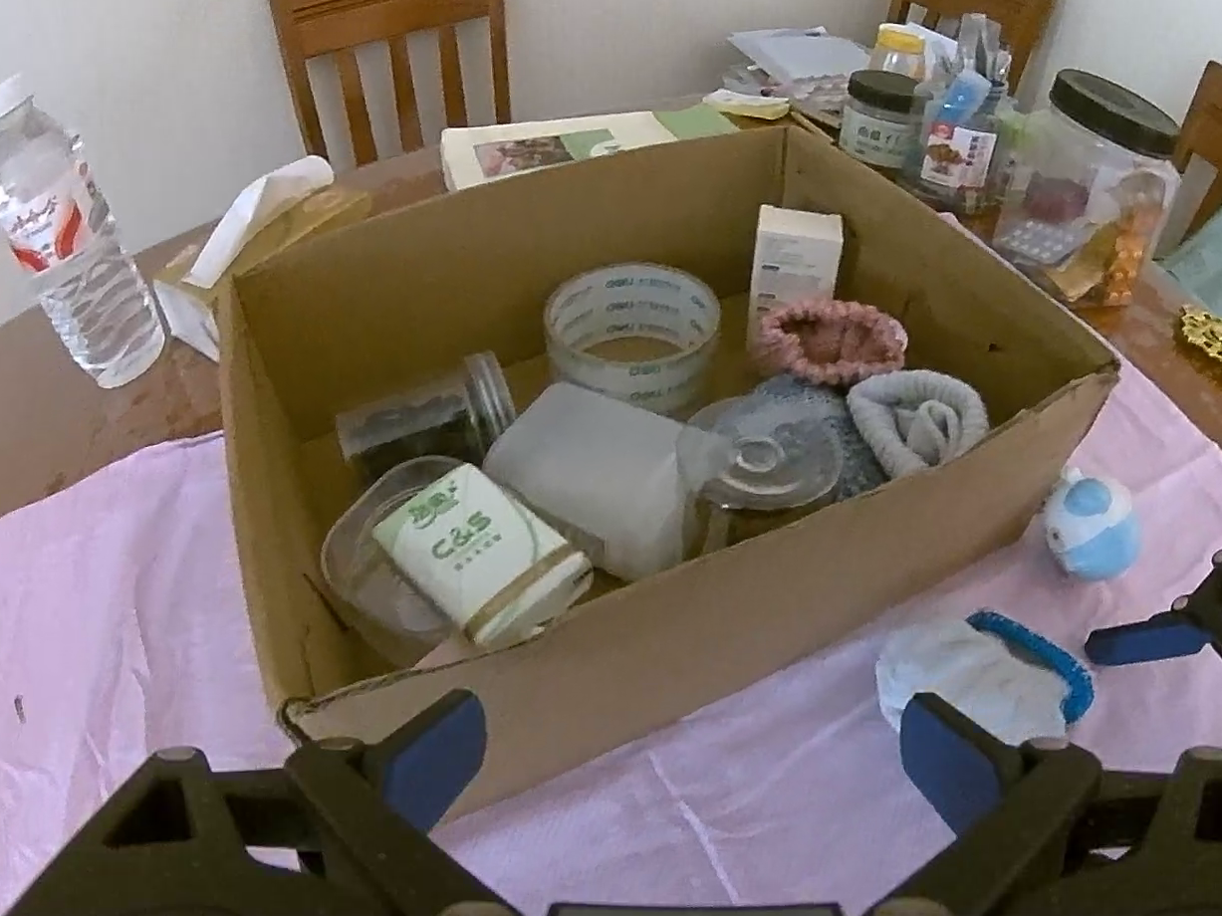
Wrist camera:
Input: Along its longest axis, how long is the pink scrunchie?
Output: It's 6.2 cm long.
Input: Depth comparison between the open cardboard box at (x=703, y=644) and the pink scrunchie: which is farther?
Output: The pink scrunchie is the farther one.
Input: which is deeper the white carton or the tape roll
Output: Farther: the tape roll
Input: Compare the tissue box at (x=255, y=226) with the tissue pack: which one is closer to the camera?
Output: It's the tissue pack.
